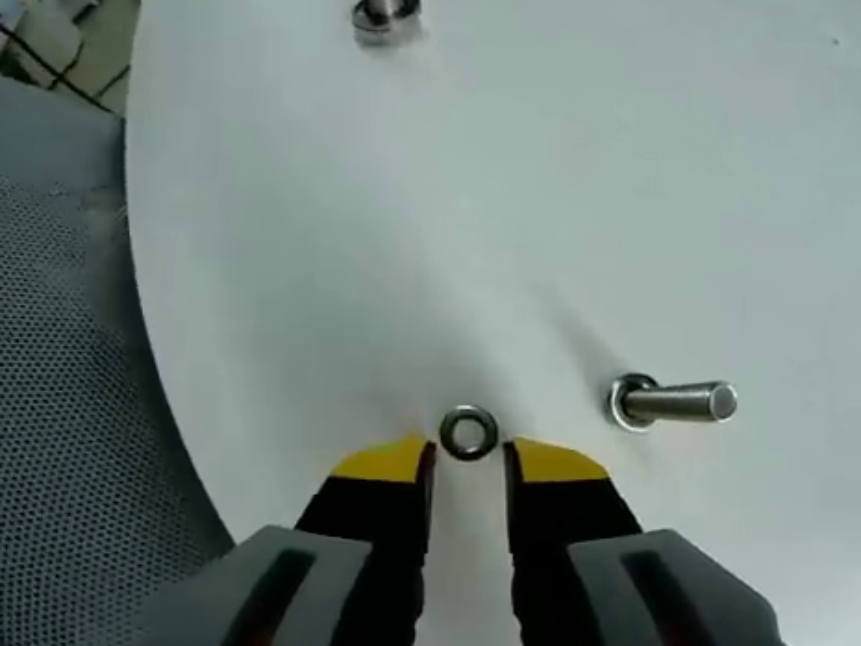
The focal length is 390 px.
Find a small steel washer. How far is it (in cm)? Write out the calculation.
Pixel: (469, 434)
Edges: (439, 434), (499, 434)
Span in pixels = 499 − 439 = 60 px
Real span ≈ 2.0 cm
Distance = focal length × real span / span in pixels = 390 × 2.0 / 60 = 13.0 cm
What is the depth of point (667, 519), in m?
0.110
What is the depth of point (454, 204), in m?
0.152
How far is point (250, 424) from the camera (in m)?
0.128
